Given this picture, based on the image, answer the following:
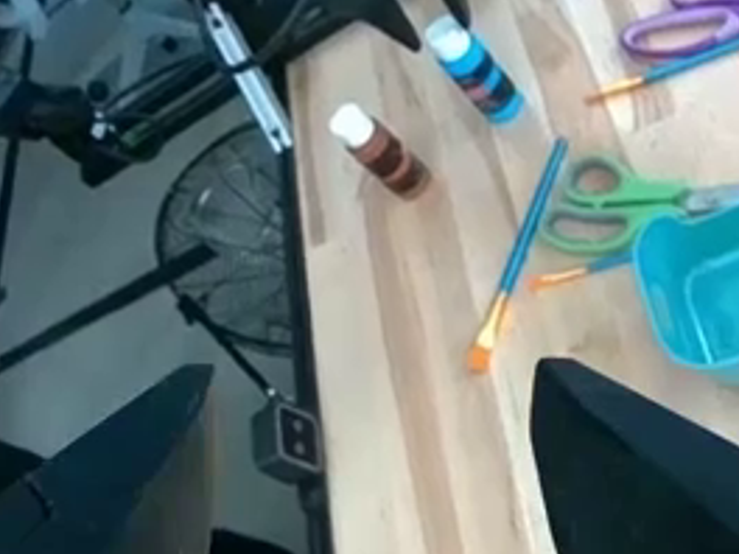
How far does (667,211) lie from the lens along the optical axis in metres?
0.597

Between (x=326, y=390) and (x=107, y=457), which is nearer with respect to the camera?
(x=107, y=457)

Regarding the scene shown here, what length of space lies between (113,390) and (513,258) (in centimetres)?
175.0

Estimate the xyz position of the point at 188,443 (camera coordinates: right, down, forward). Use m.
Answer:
(-0.017, 0.016, 0.085)

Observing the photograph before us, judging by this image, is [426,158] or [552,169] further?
[426,158]

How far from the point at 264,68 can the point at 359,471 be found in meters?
0.438

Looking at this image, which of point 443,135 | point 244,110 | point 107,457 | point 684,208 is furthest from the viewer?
point 244,110

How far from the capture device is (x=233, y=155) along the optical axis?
4.859 feet

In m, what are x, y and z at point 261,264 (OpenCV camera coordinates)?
(-0.195, -0.023, 1.611)

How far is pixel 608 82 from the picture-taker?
0.678 m

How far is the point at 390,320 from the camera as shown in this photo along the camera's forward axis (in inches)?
27.38

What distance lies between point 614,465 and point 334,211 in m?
0.702

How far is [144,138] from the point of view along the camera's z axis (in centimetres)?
100.0

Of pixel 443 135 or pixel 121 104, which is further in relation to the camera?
pixel 121 104

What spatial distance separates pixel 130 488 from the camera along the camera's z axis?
2.80 inches

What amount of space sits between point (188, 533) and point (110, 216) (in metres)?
2.583

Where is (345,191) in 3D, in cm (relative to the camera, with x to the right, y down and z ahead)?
(-2.2, -7.4, 78.7)

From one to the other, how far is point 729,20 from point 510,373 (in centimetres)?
28.7

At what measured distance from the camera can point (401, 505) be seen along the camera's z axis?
0.620 metres

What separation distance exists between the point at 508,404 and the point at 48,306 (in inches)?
85.49

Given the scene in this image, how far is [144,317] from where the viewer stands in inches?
89.65

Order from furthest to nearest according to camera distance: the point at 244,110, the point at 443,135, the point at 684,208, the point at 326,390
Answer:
the point at 244,110
the point at 443,135
the point at 326,390
the point at 684,208

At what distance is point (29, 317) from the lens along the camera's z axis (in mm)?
2569
